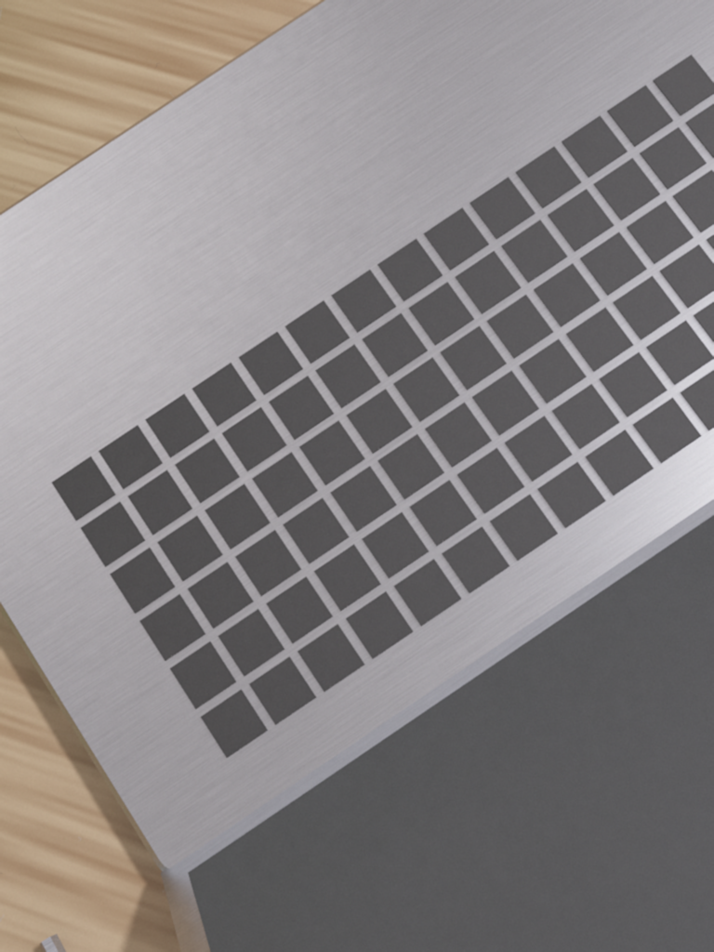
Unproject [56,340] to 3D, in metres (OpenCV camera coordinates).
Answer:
(-0.104, -0.047, 0.613)

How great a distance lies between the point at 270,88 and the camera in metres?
0.62

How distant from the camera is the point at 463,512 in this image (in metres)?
0.58

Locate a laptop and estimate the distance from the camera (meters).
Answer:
[387,478], 0.591 meters

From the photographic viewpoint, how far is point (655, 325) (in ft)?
1.94

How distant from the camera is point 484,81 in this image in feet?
2.02

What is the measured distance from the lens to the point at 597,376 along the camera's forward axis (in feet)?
1.94

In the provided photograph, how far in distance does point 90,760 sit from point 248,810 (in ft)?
0.19

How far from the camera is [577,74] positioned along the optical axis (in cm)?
61.4

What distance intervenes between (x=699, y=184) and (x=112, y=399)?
21.2 cm

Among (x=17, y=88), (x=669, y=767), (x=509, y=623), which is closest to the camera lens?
(x=669, y=767)

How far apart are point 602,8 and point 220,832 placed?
12.17 inches

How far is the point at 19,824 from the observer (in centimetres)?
59.1

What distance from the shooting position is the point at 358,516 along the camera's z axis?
58.8cm

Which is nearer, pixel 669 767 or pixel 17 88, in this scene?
pixel 669 767

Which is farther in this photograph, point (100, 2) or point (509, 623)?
point (100, 2)

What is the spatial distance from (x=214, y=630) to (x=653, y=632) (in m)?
0.15

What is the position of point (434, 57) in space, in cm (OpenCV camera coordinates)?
(2.7, -14.6, 62.1)
